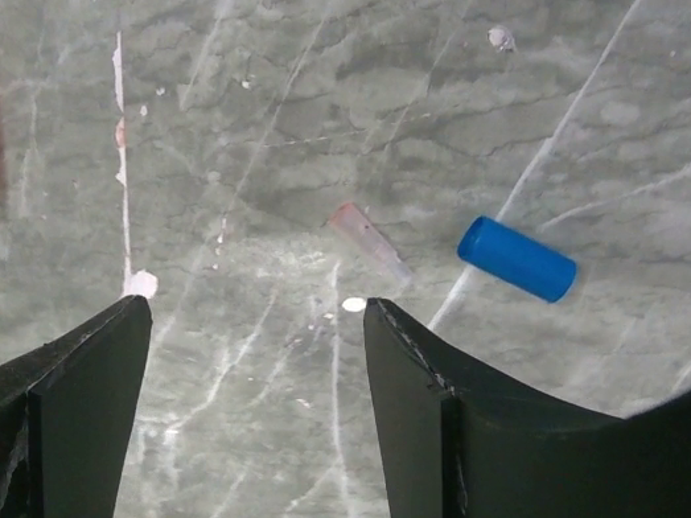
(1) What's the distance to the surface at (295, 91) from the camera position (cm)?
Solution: 17.6 centimeters
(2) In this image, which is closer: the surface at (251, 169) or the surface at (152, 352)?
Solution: the surface at (251, 169)
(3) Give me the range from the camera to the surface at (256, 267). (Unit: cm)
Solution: 19.9 centimeters
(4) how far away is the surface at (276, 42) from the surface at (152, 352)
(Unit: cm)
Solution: 12.5 centimeters
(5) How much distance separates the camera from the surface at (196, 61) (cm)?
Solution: 17.5 centimeters
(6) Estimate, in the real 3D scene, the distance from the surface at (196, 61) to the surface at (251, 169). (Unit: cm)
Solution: 3.8 centimeters
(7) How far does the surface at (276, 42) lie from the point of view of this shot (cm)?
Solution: 17.1 centimeters
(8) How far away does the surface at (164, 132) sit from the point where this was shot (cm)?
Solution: 18.4 centimeters
